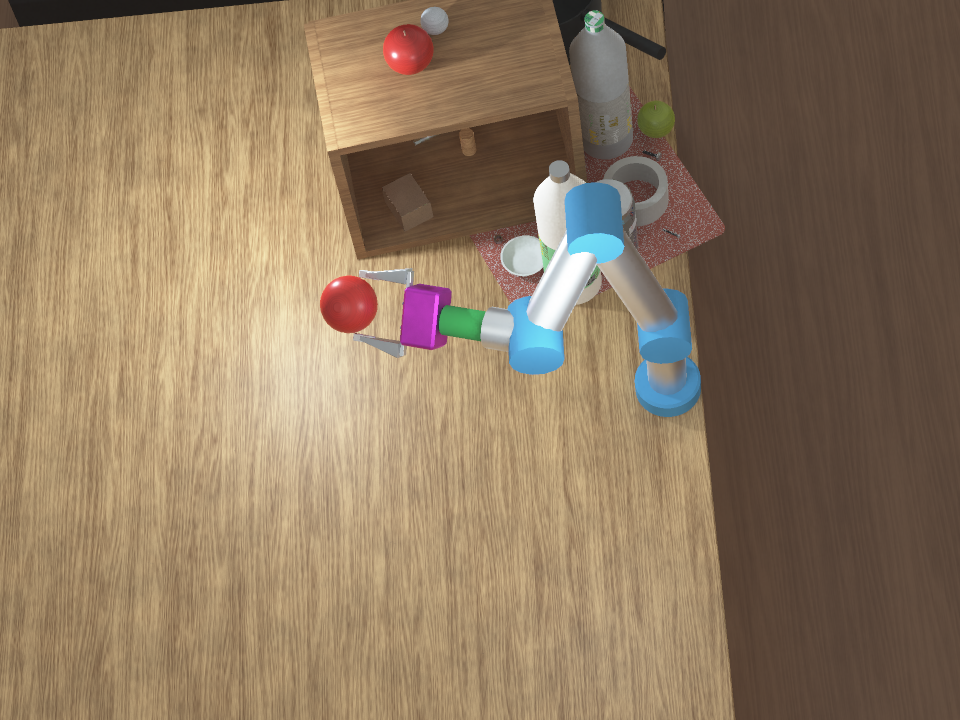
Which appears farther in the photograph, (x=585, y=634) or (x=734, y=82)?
(x=734, y=82)

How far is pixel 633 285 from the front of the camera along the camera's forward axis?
3311mm

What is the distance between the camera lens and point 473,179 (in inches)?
150.98

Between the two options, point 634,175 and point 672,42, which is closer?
point 634,175

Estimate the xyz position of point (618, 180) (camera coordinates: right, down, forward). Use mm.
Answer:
(222, -287, 3802)

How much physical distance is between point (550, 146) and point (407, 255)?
29.7 cm

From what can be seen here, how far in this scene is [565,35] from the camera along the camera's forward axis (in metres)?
3.88

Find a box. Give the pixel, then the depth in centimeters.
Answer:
(407, 202), 377.2 centimeters

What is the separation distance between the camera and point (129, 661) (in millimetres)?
3491

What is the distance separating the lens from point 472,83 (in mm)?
3577

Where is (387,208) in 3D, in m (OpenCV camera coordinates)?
(-0.149, -0.244, 3.824)

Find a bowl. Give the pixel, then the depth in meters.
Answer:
[522,256], 3.766 meters

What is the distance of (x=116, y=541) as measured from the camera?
3.59 metres

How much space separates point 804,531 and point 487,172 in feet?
2.98

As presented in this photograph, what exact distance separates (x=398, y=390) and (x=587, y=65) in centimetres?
57.8

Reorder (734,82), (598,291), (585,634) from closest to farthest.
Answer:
(585,634)
(598,291)
(734,82)

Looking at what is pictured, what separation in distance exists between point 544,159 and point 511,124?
0.297ft

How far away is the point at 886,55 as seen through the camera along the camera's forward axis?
15.454 feet

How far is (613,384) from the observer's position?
3.64 metres
